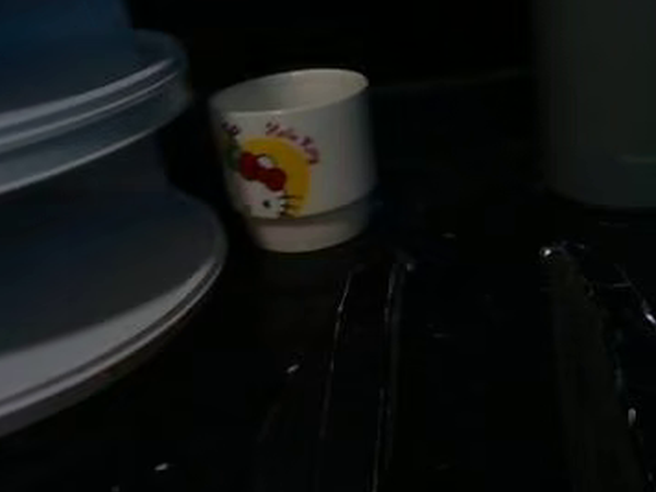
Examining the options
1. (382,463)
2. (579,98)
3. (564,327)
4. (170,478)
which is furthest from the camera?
(579,98)

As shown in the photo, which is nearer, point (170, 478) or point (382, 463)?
point (382, 463)

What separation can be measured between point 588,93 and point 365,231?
0.448ft

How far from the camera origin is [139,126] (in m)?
0.31

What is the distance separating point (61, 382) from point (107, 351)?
0.064 feet

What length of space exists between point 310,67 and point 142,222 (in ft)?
0.51

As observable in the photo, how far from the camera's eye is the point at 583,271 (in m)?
0.09

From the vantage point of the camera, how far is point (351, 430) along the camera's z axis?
7.0cm

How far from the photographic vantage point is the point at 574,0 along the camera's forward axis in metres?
0.34

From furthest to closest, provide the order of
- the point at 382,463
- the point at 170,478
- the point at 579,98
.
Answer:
the point at 579,98
the point at 170,478
the point at 382,463

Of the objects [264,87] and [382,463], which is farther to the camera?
[264,87]

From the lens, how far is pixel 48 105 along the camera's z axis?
281 millimetres

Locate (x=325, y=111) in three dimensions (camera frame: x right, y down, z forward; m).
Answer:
(-0.001, -0.064, 0.351)

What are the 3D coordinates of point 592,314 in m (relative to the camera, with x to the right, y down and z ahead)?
(0.029, 0.008, 0.079)

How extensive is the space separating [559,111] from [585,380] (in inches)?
12.63

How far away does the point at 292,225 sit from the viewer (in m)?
0.38

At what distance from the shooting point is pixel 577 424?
0.08 metres

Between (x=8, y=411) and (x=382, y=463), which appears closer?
(x=382, y=463)

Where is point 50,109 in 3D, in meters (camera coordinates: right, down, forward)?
(-0.097, -0.049, 0.273)

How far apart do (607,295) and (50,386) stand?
0.27 m

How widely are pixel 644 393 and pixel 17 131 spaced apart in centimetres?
24.6

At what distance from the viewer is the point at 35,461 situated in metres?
0.29

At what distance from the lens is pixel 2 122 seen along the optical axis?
10.38 inches
